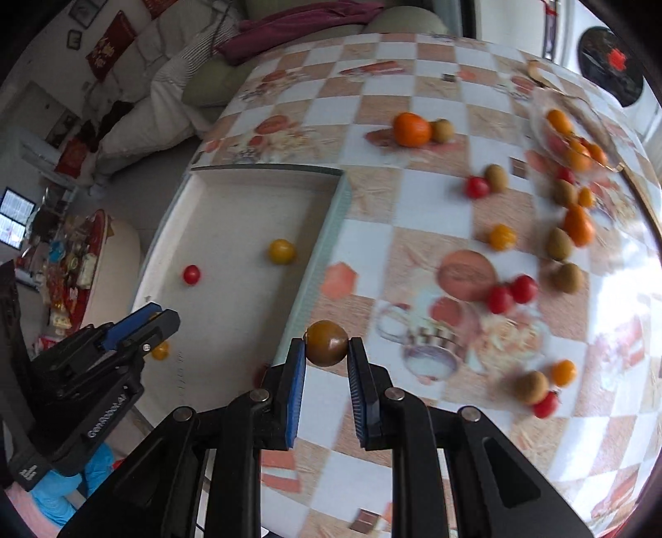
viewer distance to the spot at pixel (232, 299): 225 millimetres
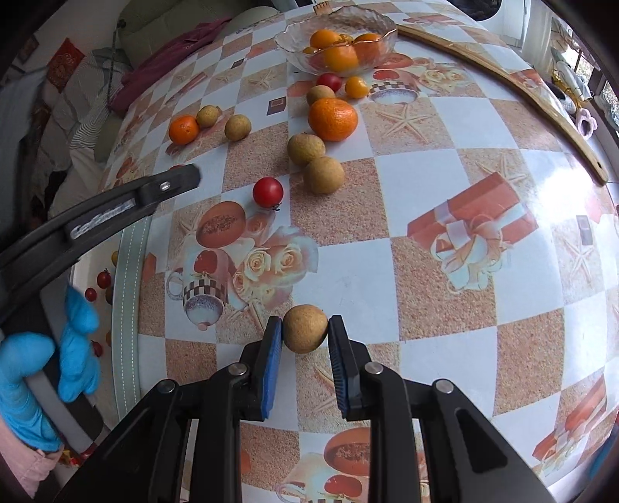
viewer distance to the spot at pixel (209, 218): 195 millimetres
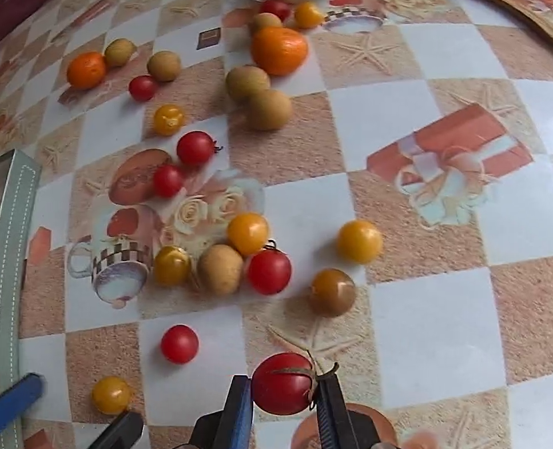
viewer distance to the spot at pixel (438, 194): 176 millimetres
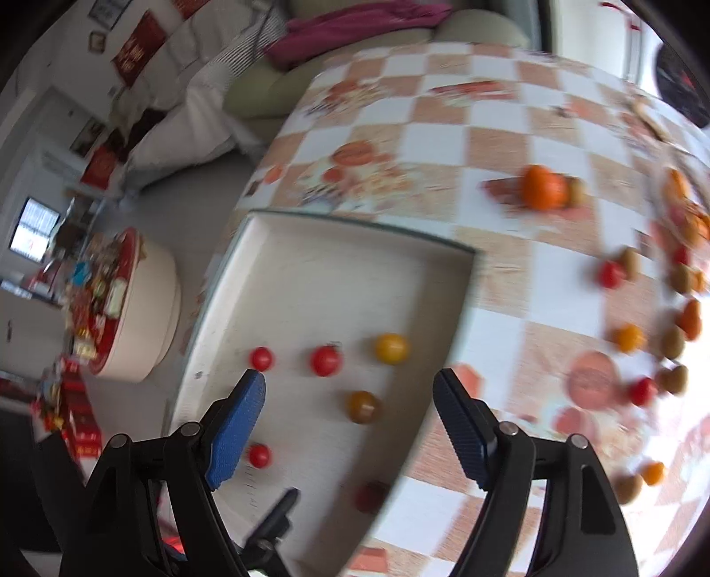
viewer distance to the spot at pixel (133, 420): 1107 millimetres
